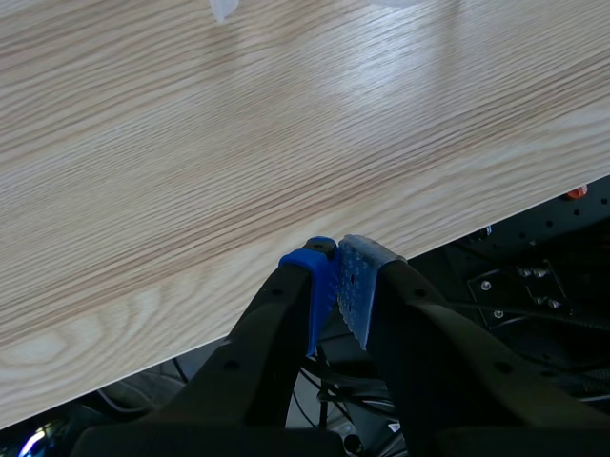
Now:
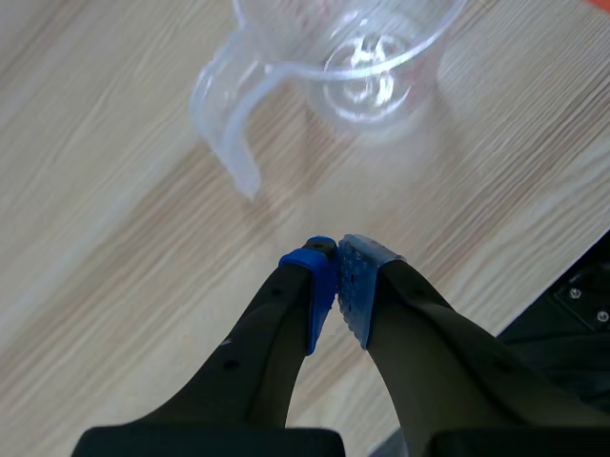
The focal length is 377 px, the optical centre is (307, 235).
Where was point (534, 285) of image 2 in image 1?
[468, 222]
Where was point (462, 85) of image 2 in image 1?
[487, 0]
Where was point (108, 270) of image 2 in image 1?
[18, 43]
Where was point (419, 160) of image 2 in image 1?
[412, 59]
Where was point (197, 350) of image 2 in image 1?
[96, 168]
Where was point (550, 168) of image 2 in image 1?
[531, 118]
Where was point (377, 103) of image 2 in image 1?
out of view
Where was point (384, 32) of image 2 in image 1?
out of view
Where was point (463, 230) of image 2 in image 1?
[424, 146]
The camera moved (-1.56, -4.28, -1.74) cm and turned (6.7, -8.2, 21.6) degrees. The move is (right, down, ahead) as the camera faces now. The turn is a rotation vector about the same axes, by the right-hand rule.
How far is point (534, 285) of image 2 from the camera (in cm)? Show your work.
Match in image 1: (468, 222)
Lens distortion: small
Corrected for the turn = (468, 222) rotated by (-6.7, 8.2, -21.6) degrees = (525, 193)
Parallax in y = 193 - 285 = -92 px
Pixels from centre = 193 - 235 = -42 px
Depth = (focal length * move down - pixels from centre * move ahead) / parallax = (377 * (-4.28) - (-42) * (-1.74)) / (-92) = (-1613.56 - 73.08) / (-92) = -1686.64 / (-92) = 18.3 cm
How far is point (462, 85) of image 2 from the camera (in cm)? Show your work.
Match in image 1: (487, 0)
Lens distortion: small
Corrected for the turn = (487, 0) rotated by (-6.7, 8.2, -21.6) degrees = (447, -13)
Parallax in y = -13 - 85 = -98 px
Pixels from centre = -13 - 235 = -248 px
Depth = (focal length * move down - pixels from centre * move ahead) / parallax = (377 * (-4.28) - (-248) * (-1.74)) / (-98) = (-1613.56 - 431.52) / (-98) = -2045.08 / (-98) = 20.9 cm
